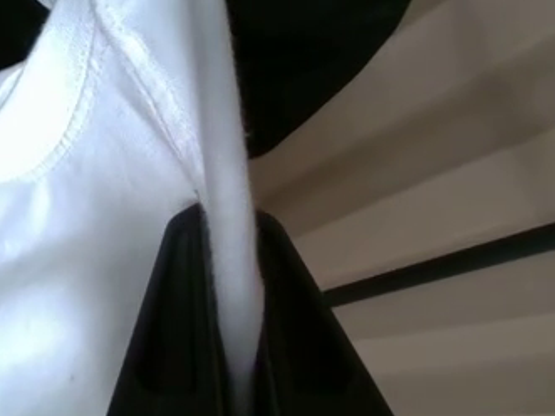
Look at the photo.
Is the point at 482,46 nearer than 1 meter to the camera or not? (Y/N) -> Y
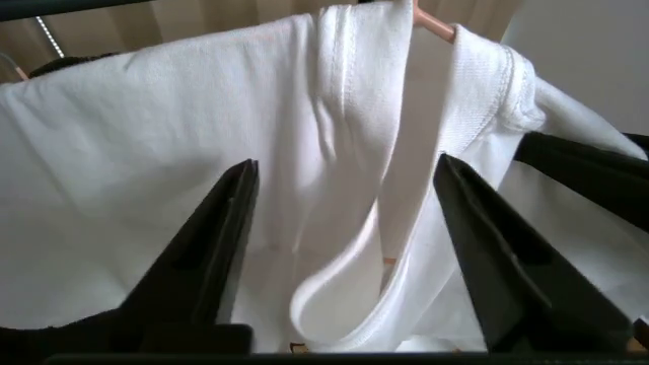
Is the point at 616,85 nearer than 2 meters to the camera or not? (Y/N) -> Y
